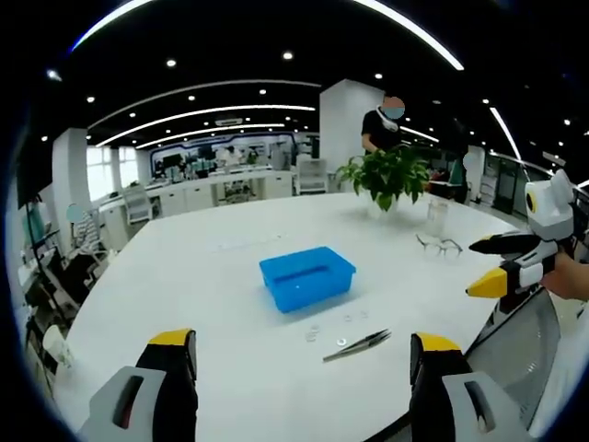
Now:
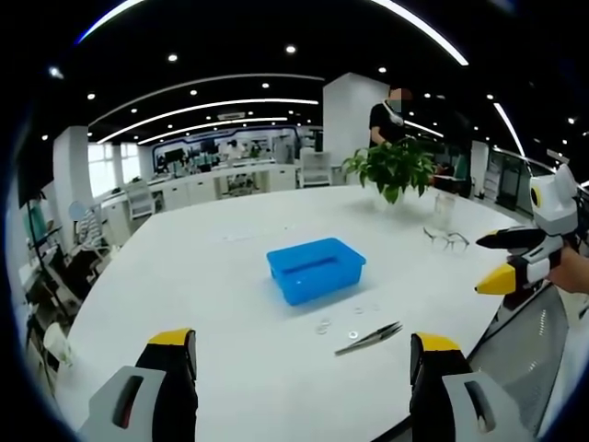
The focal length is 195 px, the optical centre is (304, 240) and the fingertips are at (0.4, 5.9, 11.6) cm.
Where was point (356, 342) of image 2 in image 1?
[345, 349]
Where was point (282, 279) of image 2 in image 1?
[274, 287]
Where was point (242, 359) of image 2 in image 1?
[236, 364]
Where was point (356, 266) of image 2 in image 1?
[347, 275]
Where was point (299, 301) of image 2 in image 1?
[291, 309]
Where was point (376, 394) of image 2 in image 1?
[366, 399]
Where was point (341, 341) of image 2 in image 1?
[330, 347]
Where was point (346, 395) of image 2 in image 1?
[335, 400]
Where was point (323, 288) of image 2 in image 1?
[314, 296]
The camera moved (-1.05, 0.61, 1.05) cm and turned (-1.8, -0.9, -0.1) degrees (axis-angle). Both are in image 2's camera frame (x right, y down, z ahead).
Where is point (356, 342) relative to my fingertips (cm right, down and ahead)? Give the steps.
Match in image 1: (345, 349)
Lens distortion: too large to triangulate
Depth by eye ≈ 25.5 cm
Right of the camera ≈ 7.8 cm
Down from the camera ≈ 15.3 cm
Offset = (right, down, depth) − fingertips = (7.8, 15.3, 25.5) − (0.4, 5.9, 11.6) = (7.4, 9.4, 13.9) cm
Between the fingers? no
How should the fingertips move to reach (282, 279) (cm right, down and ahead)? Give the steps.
Match in image 1: (274, 287)
Lens distortion: small
With the camera's turn undone = (274, 287) rotated by (1.8, 0.9, 0.1) degrees = (277, 280)
Disparity in x = 277 − 282 = -5 px, too small to triangulate
Depth by eye ≈ 32.3 cm
Right of the camera ≈ -3.9 cm
Down from the camera ≈ 6.7 cm
Offset = (right, down, depth) − fingertips = (-3.9, 6.7, 32.3) − (0.4, 5.9, 11.6) = (-4.3, 0.8, 20.7) cm
Between the fingers? no
